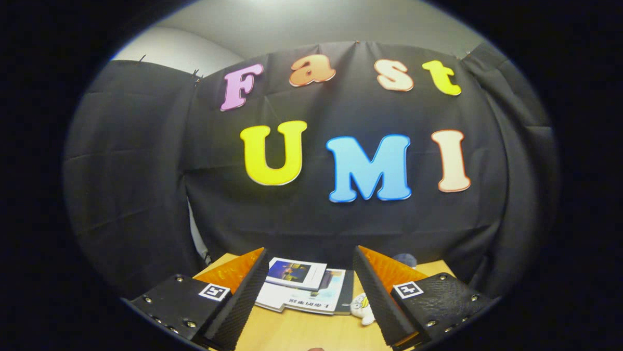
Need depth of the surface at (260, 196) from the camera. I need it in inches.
32.1 in
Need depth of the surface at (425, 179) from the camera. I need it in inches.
23.9 in
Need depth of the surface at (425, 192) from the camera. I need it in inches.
23.9 in
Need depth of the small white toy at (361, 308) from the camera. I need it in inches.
13.3 in
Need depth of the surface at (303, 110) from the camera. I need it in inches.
30.3 in
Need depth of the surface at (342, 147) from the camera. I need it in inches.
28.0 in
